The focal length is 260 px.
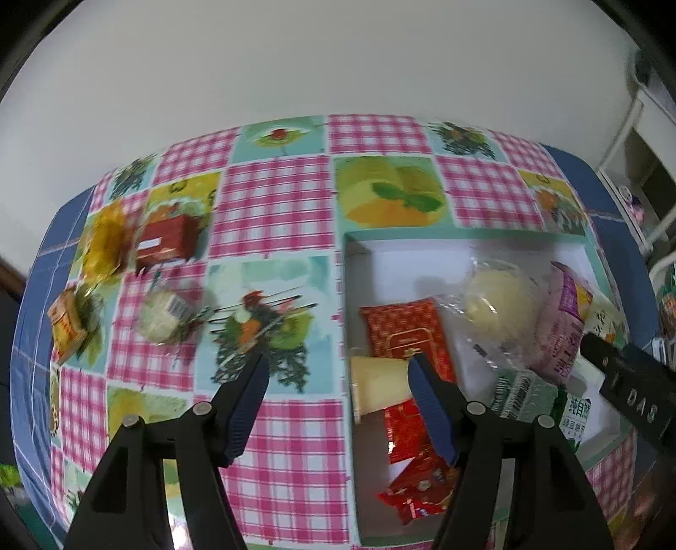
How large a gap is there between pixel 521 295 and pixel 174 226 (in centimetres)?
30.8

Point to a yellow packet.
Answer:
[106, 241]

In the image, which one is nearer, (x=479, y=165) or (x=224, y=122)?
(x=479, y=165)

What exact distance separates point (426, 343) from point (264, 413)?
13.0cm

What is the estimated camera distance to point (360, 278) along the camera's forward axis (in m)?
0.210

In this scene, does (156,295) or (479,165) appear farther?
(479,165)

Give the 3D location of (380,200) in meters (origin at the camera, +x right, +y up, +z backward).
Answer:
(0.042, 0.088, -0.240)

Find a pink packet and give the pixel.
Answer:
(562, 326)

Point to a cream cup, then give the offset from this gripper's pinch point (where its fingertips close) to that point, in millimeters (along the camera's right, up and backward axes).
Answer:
(380,385), offset (26, -20, -11)

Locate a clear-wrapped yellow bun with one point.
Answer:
(499, 305)

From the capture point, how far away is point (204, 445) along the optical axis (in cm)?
5.3

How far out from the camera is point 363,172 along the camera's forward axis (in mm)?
255

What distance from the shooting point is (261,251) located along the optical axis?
22.8cm

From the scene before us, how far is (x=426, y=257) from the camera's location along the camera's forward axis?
21.4 cm

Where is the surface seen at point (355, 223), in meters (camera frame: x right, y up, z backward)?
(0.017, 0.062, -0.232)

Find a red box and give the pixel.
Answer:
(167, 241)

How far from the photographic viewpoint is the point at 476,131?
0.953 ft

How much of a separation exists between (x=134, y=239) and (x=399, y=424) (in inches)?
13.56

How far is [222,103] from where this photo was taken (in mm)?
262

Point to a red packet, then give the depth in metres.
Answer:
[406, 334], 0.178 metres

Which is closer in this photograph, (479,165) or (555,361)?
(555,361)

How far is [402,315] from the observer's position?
183 mm

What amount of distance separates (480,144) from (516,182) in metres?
0.074
